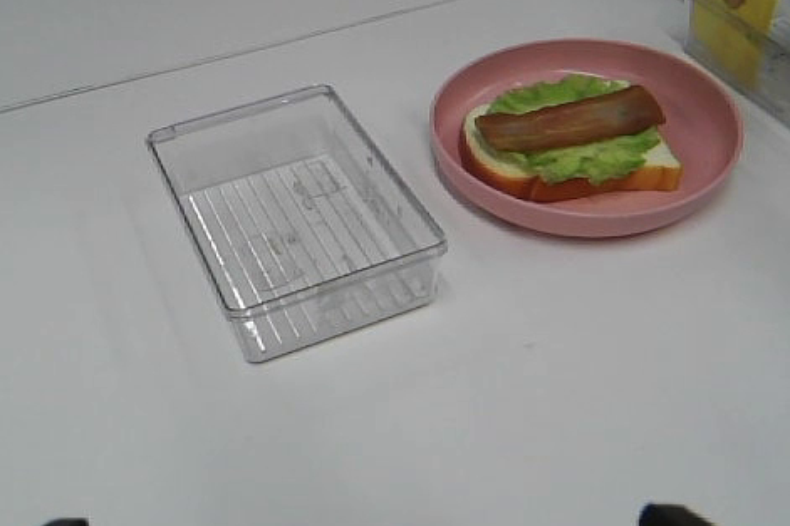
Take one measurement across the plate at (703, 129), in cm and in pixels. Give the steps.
Actual size ≈ 20.4 cm
Edges: (431, 138), (742, 138)
Size in pixels = 742 - 431 = 311 px
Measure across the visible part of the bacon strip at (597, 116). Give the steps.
Actual size ≈ 12.2 cm
Edges: (485, 138), (658, 105)
Size in pixels = √((658 - 485)² + (138 - 105)²) = 176 px
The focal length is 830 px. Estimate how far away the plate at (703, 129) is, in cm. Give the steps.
Depth = focal length · actual size / size in pixels = 830 · 20.4 / 311 = 54.4 cm
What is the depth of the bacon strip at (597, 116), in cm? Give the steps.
Depth = focal length · actual size / size in pixels = 830 · 12.2 / 176 = 57.5 cm
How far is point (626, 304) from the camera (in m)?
0.495
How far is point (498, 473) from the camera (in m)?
0.420
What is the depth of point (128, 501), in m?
0.418
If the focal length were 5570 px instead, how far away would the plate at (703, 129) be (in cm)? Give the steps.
Depth = focal length · actual size / size in pixels = 5570 · 20.4 / 311 = 365.4 cm
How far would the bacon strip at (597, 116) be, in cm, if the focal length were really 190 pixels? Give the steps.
Depth = focal length · actual size / size in pixels = 190 · 12.2 / 176 = 13.2 cm
